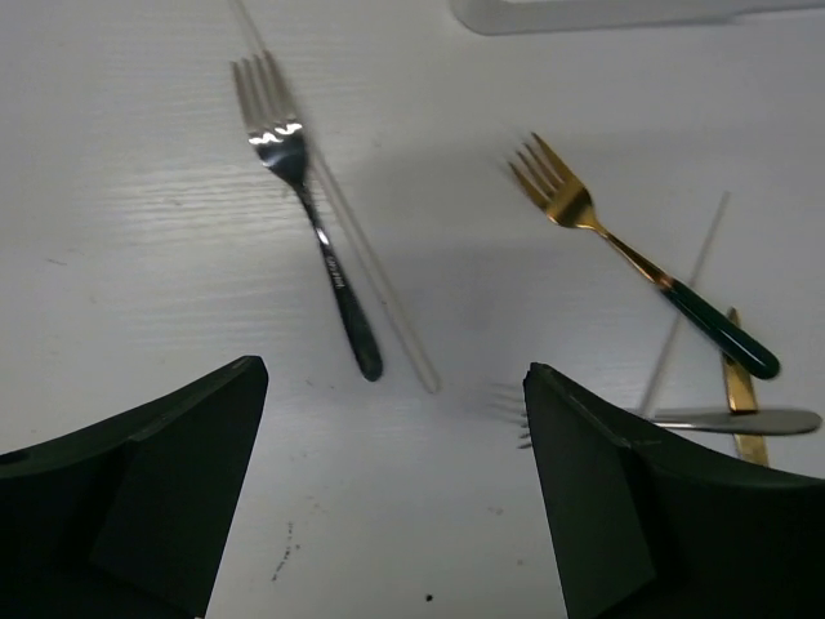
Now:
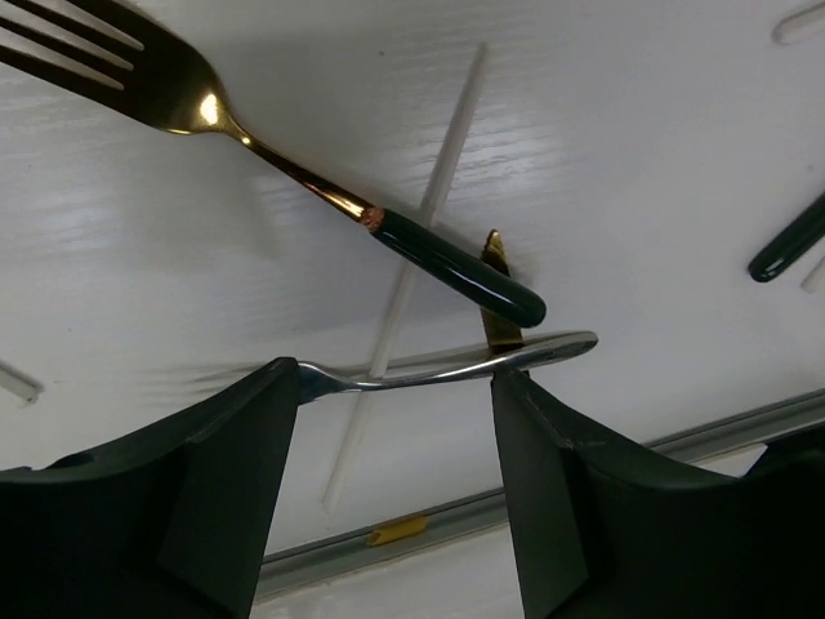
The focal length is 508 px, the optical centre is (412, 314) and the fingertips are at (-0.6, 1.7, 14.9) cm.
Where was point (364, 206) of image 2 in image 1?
[661, 274]
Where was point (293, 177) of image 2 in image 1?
[624, 254]
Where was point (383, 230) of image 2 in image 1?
[671, 289]
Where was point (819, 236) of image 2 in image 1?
out of view
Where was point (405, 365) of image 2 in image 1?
[665, 417]
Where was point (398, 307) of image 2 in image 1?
[666, 365]
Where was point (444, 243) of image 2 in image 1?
[706, 304]
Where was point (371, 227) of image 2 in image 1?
[663, 288]
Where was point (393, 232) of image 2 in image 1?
[677, 290]
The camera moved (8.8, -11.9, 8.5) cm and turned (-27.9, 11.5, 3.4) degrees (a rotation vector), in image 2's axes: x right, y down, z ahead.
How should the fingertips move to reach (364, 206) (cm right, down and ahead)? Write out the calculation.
Same point in image 1: (661, 274)
Lens distortion: small
Without the rotation = (661, 274) rotated by (27.9, -11.5, -3.4) degrees = (564, -8)
Shift in y = -8 − 206 = -214 px
Pixels from centre = -8 − 314 = -322 px
Depth = (focal length × move down − pixels from centre × move ahead) ÷ shift = (508 × (-11.9) − (-322) × 8.5) ÷ (-214) = (-6045.2 − (-2737)) ÷ (-214) = -3308.2 ÷ (-214) = 15.5 cm
Right of the camera = (x − centre x) × depth ÷ focal length = (364 − 412) × 15.5 ÷ 508 = -1.5 cm
Down from the camera = (y − centre y) × depth ÷ focal length = (206 − 314) × 15.5 ÷ 508 = -3.3 cm
Offset = (right, down, depth) − fingertips = (-1.5, -3.3, 15.5) − (-0.6, 1.7, 14.9) = (-0.9, -5.0, 0.6) cm
Between the fingers? no
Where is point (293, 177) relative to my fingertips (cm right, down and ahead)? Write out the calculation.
Same point in image 1: (624, 254)
Lens distortion: small
Without the rotation = (624, 254) rotated by (27.9, -11.5, -3.4) degrees = (528, -35)
Shift in x = 528 − 293 = 235 px
Pixels from centre = 528 − 412 = 116 px
Depth = (focal length × move right − pixels from centre × move ahead) ÷ shift = (508 × 8.8 − 116 × 8.5) ÷ 235 = (4470.4 − 986) ÷ 235 = 3484.4 ÷ 235 = 14.8 cm
Right of the camera = (x − centre x) × depth ÷ focal length = (293 − 412) × 14.8 ÷ 508 = -3.5 cm
Down from the camera = (y − centre y) × depth ÷ focal length = (177 − 314) × 14.8 ÷ 508 = -4.0 cm
Offset = (right, down, depth) − fingertips = (-3.5, -4.0, 14.8) − (-0.6, 1.7, 14.9) = (-2.9, -5.7, -0.1) cm
Between the fingers? no
